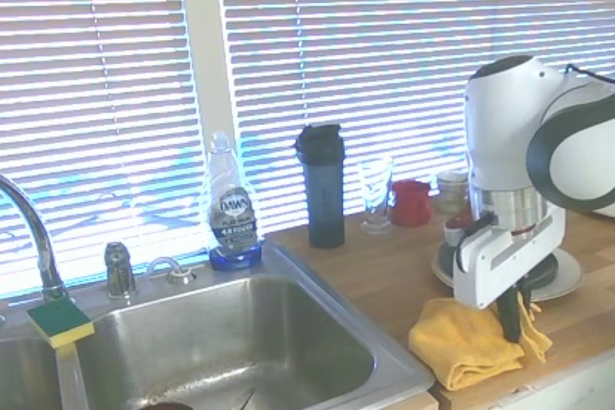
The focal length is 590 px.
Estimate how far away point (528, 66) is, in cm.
60.2
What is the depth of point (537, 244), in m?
0.734
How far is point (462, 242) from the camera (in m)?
0.647
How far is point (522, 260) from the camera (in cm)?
71.7
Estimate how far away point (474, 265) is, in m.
0.649
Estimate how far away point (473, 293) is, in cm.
66.2
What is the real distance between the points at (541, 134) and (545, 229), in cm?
22.4
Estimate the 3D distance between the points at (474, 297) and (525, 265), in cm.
10.3
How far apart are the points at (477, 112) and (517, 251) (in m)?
0.180
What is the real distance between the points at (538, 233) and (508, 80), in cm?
21.2
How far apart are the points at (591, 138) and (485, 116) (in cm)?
13.5
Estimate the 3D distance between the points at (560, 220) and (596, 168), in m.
0.247
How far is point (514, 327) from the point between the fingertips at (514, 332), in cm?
1.9
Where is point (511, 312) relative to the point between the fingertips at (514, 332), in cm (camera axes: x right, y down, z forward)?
-1.2, -2.8, -3.1
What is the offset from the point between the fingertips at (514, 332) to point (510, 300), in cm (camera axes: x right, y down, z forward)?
-1.7, -4.4, -4.3
